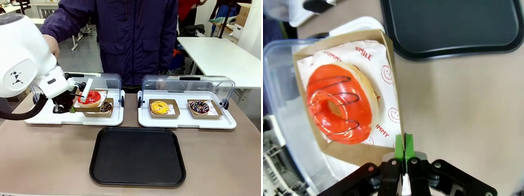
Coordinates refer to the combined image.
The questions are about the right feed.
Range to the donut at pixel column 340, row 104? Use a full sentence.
The estimated depth of the donut at pixel column 340, row 104 from the camera is 131 millimeters.

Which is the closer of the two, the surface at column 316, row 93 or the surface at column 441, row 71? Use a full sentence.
Comparing how far the surface at column 316, row 93 and the surface at column 441, row 71 are from the camera, the nearer is the surface at column 316, row 93.

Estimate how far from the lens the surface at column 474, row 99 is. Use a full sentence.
From the lens, the surface at column 474, row 99 is about 249 millimeters away.

